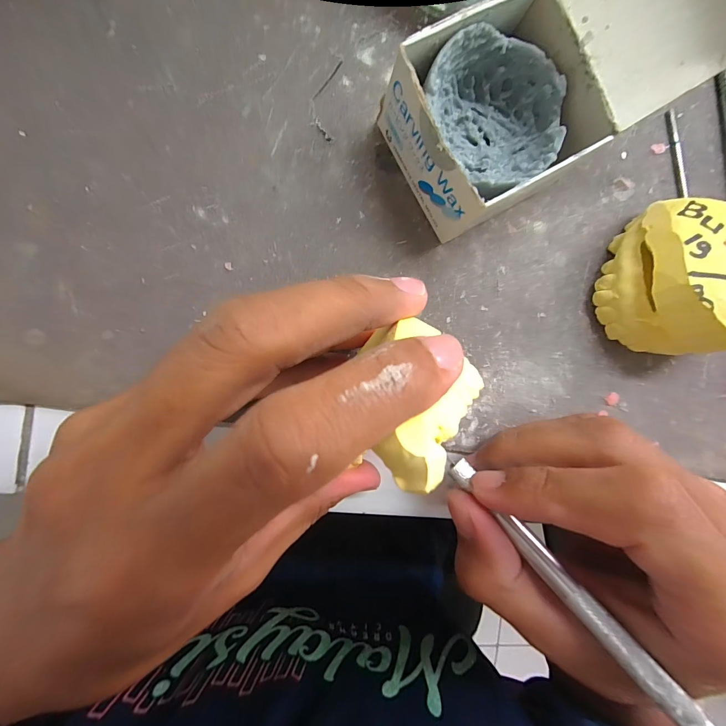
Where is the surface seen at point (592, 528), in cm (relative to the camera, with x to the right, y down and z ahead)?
(5.8, 4.1, 8.5)

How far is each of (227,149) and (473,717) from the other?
0.344 meters

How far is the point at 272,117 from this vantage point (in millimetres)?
129

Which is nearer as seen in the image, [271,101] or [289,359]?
[289,359]

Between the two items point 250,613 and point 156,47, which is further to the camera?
point 250,613

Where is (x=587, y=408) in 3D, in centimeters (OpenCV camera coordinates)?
(10.1, 2.1, 15.4)

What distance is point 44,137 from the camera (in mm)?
118

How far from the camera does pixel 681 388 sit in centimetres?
16.2

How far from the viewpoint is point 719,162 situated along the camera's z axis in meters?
0.159

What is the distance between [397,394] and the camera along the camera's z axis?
0.205ft

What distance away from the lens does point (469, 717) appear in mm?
220

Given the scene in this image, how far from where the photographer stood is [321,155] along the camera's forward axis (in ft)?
0.433

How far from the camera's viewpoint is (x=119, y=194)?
122mm

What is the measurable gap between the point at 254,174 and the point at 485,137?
89mm

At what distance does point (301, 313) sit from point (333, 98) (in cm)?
10.9

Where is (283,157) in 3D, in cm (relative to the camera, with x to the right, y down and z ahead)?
(-3.0, -7.9, 13.0)

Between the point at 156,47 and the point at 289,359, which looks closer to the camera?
the point at 289,359

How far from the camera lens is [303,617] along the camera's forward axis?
25.2cm

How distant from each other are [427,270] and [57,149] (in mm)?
139

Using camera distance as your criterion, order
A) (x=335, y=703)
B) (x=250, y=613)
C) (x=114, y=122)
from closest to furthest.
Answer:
(x=114, y=122), (x=335, y=703), (x=250, y=613)

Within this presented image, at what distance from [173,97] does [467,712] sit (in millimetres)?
365

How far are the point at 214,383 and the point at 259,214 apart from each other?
0.088 metres

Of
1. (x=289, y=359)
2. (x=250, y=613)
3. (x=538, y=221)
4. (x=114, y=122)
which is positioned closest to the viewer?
(x=289, y=359)
